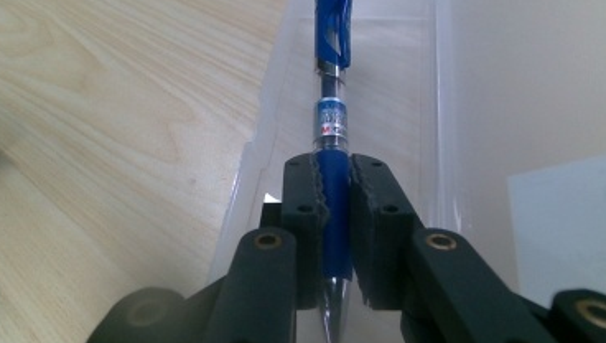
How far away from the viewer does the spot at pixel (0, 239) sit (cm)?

15.5

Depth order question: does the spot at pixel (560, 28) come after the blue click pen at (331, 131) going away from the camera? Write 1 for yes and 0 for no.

1

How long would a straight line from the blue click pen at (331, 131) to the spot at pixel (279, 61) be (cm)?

9.1

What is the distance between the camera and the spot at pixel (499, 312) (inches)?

2.1

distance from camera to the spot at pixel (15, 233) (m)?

0.155

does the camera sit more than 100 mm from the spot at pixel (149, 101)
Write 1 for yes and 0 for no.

1

